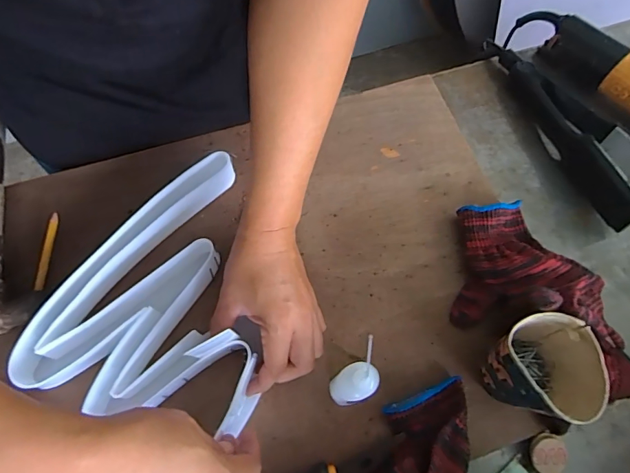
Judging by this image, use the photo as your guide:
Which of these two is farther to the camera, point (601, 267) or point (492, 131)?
point (492, 131)

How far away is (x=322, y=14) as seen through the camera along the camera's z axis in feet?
0.967

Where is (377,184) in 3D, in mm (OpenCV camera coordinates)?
(72, -60, 490)

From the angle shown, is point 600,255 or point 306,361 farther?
point 600,255

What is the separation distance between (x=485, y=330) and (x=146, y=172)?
408 millimetres

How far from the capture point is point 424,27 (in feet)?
4.525

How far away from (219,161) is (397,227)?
206 millimetres

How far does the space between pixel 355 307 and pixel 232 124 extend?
0.254m

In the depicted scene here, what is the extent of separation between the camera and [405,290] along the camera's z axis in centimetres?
44.6

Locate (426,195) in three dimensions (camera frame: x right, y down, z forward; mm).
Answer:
(127, -47, 484)

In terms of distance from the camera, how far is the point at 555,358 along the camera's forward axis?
14.97 inches

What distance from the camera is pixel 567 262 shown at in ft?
1.399

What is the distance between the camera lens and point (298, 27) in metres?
0.301

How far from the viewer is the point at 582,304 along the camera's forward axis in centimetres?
39.2

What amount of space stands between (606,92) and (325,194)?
38.4cm

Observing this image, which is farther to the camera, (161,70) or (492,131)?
(492,131)

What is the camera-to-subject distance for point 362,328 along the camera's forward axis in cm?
43.0

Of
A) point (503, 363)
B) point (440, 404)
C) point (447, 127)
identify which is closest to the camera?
point (503, 363)

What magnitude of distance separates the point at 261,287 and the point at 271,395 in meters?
0.115

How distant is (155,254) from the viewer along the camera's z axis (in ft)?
1.482

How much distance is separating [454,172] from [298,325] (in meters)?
0.263

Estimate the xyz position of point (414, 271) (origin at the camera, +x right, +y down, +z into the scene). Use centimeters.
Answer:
(10.6, 3.7, 45.5)

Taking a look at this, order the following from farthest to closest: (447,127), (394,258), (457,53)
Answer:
1. (457,53)
2. (447,127)
3. (394,258)
